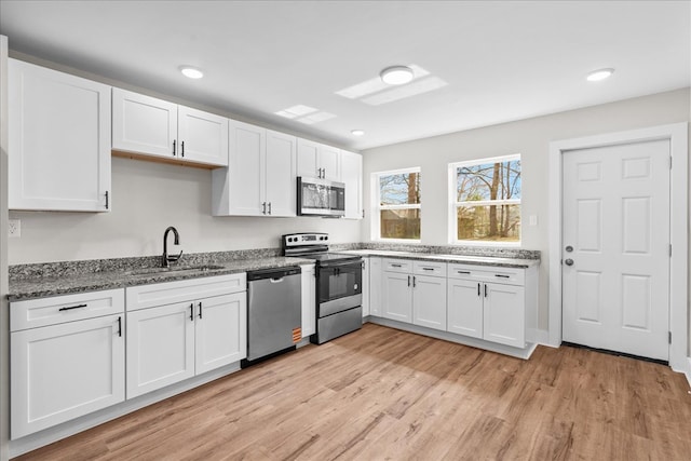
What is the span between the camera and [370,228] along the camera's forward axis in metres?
5.14

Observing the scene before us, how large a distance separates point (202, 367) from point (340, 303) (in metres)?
1.62

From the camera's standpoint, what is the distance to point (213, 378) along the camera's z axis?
2756 mm

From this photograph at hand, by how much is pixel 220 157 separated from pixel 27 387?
208cm

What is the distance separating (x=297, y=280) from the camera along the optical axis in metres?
3.33

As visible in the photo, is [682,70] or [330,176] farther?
[330,176]

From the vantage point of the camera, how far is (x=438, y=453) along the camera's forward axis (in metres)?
1.87

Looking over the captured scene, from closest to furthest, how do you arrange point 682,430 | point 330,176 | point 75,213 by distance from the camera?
point 682,430 < point 75,213 < point 330,176

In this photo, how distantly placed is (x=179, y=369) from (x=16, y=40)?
2442 millimetres

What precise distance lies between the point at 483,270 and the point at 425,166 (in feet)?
5.65

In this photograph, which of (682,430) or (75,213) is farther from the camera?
(75,213)

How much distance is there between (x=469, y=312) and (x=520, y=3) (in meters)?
2.72

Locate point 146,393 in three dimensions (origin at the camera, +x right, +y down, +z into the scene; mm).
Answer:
(-1397, 1143, 2330)

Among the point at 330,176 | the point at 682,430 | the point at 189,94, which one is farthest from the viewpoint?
the point at 330,176

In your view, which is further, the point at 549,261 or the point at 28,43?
the point at 549,261

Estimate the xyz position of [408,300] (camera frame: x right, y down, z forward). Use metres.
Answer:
(0.76, 0.84, 3.97)

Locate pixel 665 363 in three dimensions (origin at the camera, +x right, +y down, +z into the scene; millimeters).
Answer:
(2910, 1207, 3020)

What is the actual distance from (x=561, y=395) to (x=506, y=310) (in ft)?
2.92

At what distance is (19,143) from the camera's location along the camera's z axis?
2031 millimetres

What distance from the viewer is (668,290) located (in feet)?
9.82

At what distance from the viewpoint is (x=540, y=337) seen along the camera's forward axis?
360 centimetres

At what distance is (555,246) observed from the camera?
3.49 m

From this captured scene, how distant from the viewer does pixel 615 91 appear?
295 cm
